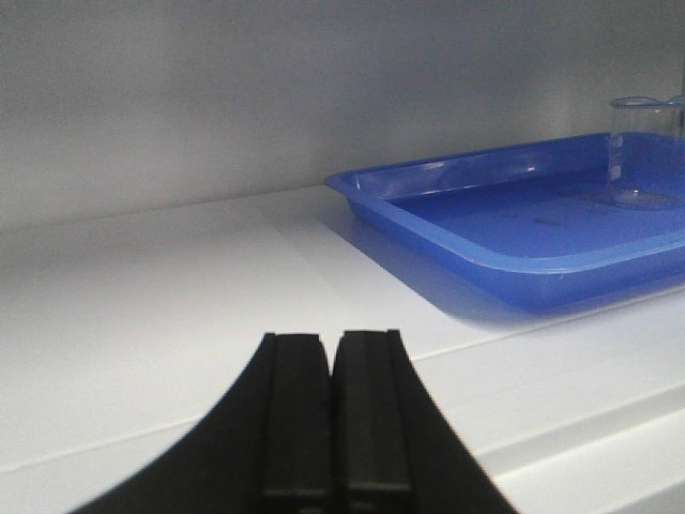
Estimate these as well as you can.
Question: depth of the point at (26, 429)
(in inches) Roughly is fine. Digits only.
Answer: 8

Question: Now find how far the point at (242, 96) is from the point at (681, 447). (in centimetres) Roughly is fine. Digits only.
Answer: 45

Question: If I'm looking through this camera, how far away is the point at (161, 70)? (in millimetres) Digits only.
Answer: 486

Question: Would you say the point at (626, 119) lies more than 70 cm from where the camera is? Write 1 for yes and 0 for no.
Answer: 0

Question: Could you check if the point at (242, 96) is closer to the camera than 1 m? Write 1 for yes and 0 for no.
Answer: 1

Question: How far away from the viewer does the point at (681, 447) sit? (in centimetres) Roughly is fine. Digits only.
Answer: 16

